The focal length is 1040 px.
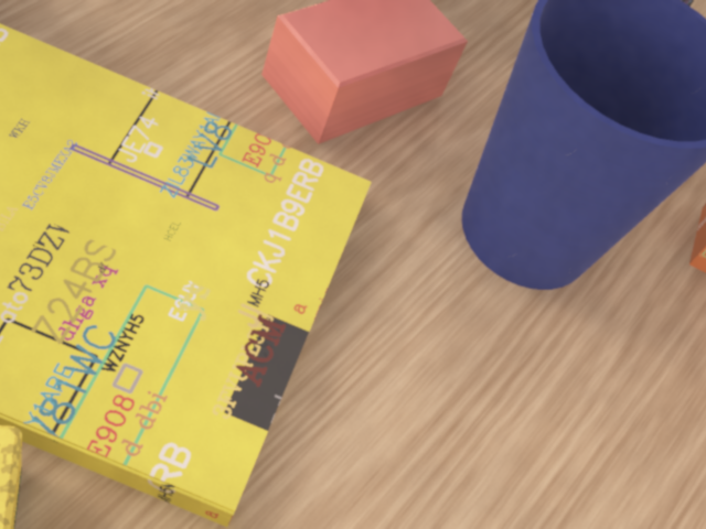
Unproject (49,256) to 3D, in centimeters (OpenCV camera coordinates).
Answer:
(-11.0, -0.3, 37.5)

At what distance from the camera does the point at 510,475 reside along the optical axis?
0.388 m

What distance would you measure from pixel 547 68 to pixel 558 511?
0.162 meters

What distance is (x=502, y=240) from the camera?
1.391ft

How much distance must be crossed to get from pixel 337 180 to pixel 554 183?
0.095 meters

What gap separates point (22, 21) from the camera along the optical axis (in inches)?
17.83

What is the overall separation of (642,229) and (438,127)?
106 millimetres

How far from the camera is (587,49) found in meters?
0.420

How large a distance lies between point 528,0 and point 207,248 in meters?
0.259

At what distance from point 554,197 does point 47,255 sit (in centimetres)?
18.7

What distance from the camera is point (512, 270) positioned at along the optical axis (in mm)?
434

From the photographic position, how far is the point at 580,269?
43.3 centimetres

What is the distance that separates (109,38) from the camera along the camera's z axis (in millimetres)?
461

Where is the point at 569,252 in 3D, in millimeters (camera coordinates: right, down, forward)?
(87, -5, 415)

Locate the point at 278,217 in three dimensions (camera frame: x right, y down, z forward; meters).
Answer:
(-0.030, -0.019, 0.412)

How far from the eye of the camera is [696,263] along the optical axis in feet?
1.549

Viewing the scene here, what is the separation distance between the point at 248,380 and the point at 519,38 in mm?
262

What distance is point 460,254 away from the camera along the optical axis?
44.3 cm
